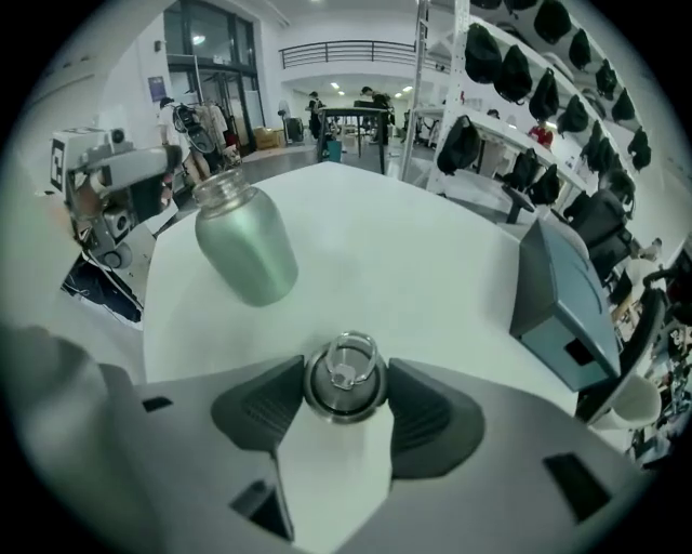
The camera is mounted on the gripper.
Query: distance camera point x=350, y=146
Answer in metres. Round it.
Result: 2.83 metres
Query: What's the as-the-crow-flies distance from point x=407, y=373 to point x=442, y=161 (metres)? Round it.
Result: 0.81 metres
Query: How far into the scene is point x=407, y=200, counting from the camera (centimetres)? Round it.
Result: 32 centimetres
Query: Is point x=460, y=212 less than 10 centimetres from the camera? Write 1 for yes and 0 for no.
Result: 0
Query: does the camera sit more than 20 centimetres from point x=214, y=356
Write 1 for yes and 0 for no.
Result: 0
